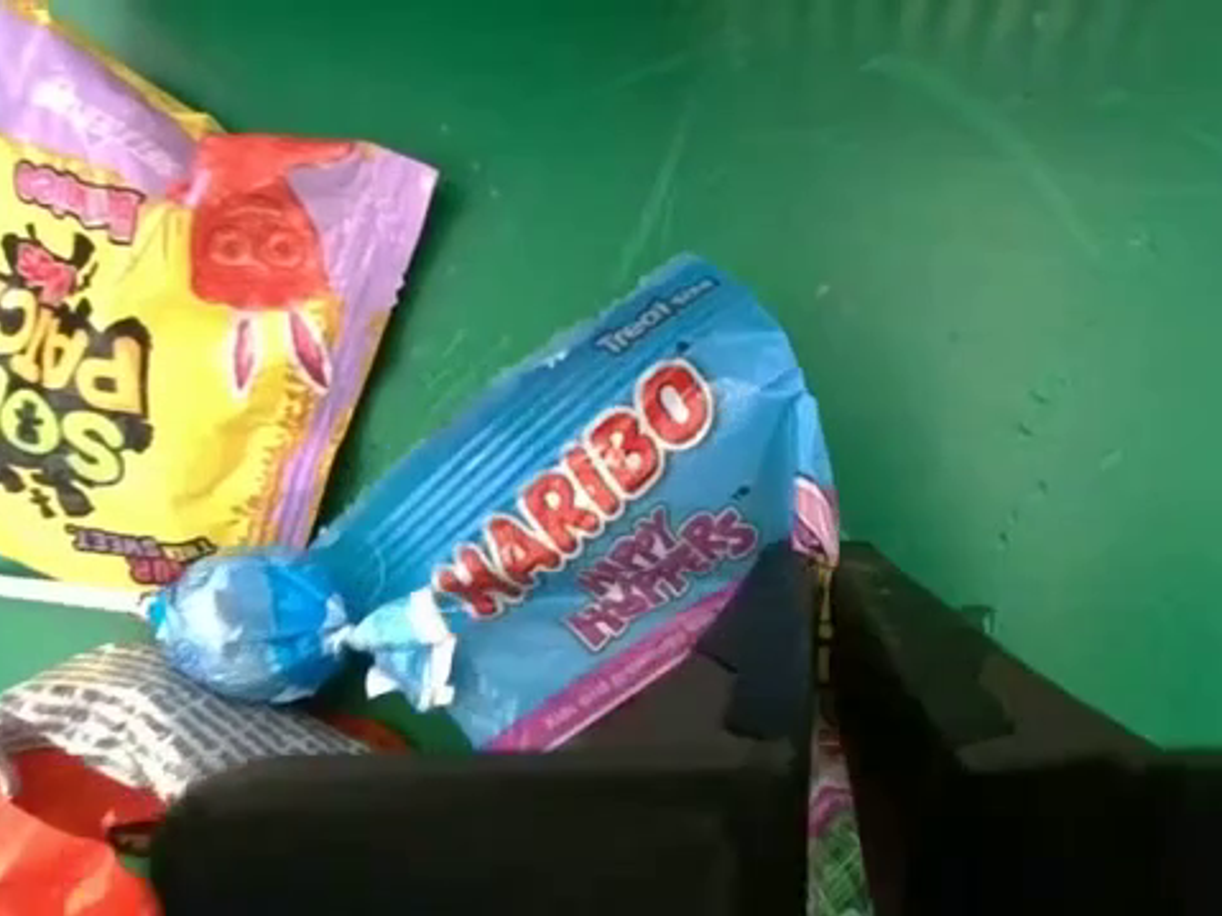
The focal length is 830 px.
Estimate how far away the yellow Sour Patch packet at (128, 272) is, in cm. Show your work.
Physical span ≈ 7.3 cm
Edges: (21, 566), (189, 108)
Apparent span = sqrt((189 - 21)^2 + (566 - 108)^2) = 488 px
Depth = focal length * physical span / apparent span = 830 * 7.3 / 488 = 12.4 cm
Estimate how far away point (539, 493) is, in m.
0.107
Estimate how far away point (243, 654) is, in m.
0.107
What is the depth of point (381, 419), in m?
0.122
